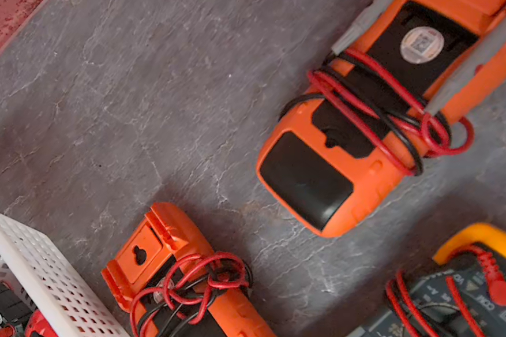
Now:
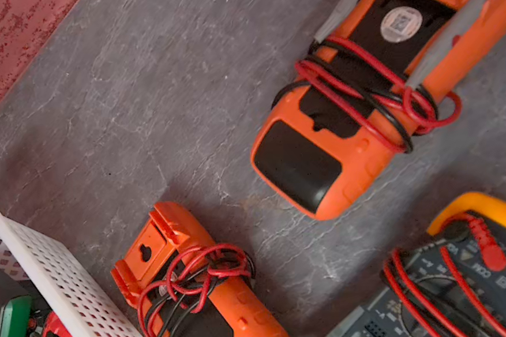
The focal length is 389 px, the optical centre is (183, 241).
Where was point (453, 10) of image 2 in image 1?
[476, 37]
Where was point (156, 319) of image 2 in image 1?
[150, 326]
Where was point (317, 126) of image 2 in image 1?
[329, 142]
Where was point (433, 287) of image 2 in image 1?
[436, 315]
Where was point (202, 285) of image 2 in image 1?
[201, 296]
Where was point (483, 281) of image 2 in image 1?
[487, 314]
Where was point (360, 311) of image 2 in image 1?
[361, 332]
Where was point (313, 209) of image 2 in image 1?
[320, 227]
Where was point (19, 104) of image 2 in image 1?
[0, 80]
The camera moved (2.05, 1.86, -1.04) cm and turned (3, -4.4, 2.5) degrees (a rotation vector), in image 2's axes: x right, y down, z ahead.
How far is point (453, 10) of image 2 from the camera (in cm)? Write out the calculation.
Match in image 1: (476, 37)
Lens distortion: small, but non-square pixels can throw off triangulation
Estimated depth ≈ 20.8 cm
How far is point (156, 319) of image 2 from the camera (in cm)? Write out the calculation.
Match in image 1: (150, 326)
Lens distortion: small, but non-square pixels can throw off triangulation
Estimated depth ≈ 29.7 cm
